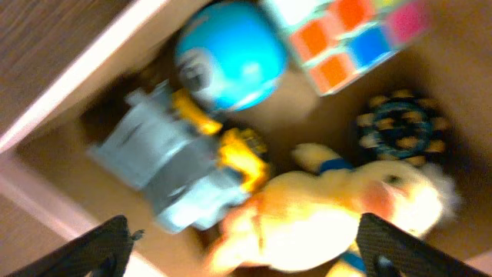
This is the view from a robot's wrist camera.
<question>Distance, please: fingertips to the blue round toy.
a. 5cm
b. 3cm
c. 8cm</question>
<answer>c</answer>
